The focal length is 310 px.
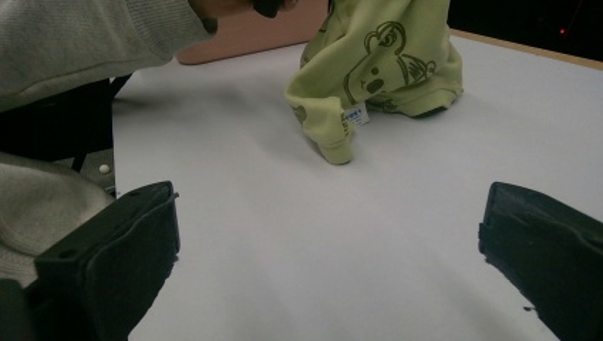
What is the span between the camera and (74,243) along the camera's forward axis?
0.06m

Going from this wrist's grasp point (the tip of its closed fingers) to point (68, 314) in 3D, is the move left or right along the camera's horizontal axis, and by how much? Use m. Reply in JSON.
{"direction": "left", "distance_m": 0.050}

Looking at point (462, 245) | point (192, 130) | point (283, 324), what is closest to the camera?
point (283, 324)

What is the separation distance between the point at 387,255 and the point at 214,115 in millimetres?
228

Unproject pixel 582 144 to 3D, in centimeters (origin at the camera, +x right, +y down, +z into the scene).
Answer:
(23.9, -2.3, 26.0)

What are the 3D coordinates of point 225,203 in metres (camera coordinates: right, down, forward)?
(-0.053, 0.023, 0.217)

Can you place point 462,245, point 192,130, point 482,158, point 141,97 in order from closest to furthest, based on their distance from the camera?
1. point 462,245
2. point 482,158
3. point 192,130
4. point 141,97

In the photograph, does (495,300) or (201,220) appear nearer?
(495,300)

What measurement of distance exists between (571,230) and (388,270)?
11.4 centimetres

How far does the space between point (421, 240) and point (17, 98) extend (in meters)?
0.39

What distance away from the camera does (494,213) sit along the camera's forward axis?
0.08m

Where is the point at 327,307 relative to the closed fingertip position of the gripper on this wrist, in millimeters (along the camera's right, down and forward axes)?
(5, 60, 41)

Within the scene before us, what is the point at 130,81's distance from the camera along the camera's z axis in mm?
413

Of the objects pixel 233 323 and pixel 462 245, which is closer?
pixel 233 323

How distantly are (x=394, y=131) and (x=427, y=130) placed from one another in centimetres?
3.1

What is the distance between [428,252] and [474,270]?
0.02m

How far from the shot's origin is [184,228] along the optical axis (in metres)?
0.20

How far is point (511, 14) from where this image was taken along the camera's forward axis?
1456mm

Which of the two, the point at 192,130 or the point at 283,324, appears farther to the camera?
the point at 192,130

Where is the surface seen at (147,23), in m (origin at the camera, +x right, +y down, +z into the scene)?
(-0.143, -0.139, 0.287)

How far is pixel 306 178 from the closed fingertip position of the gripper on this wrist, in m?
0.12

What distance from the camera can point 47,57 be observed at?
0.29 meters

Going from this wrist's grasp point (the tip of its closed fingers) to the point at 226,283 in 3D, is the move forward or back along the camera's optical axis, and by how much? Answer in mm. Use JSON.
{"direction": "forward", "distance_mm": 55}

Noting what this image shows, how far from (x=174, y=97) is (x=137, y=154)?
11.8 cm

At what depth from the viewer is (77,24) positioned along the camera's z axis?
282 mm

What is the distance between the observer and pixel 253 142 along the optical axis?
10.98 inches

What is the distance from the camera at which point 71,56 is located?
29.4cm
